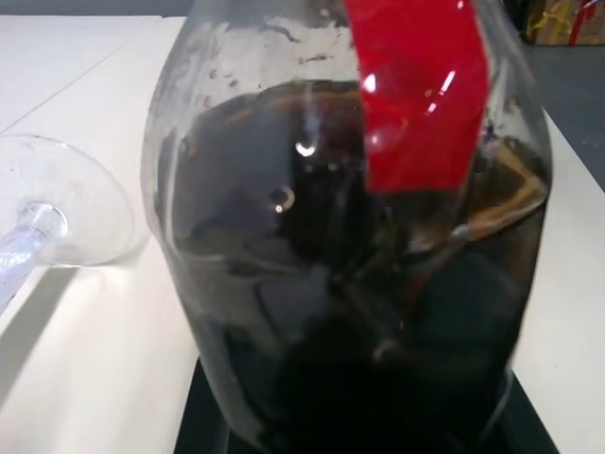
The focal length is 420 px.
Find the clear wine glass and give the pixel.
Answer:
[48,197]

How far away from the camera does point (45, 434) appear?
0.152 m

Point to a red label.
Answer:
[415, 76]

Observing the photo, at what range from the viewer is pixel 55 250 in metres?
0.191

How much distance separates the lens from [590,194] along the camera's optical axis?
0.812ft

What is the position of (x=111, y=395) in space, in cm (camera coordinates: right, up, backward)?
(-7.5, -6.7, -16.3)

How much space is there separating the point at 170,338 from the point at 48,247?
0.069 meters

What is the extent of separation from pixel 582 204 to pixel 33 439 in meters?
0.287

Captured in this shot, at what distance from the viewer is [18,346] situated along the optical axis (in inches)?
7.06

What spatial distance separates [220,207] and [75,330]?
4.05 inches

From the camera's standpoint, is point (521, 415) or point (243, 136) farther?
point (243, 136)

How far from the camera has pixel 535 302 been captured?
183 mm

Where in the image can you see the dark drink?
(341, 318)

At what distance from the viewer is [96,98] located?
0.379 meters

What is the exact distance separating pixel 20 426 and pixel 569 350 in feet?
0.708

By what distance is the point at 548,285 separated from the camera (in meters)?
0.189

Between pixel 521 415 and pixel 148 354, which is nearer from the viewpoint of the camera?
pixel 521 415

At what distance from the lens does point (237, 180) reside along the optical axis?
0.509 feet

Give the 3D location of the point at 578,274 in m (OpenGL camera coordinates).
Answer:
(0.133, -0.023, -0.201)

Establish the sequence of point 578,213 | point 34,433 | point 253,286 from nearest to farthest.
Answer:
point 253,286
point 34,433
point 578,213
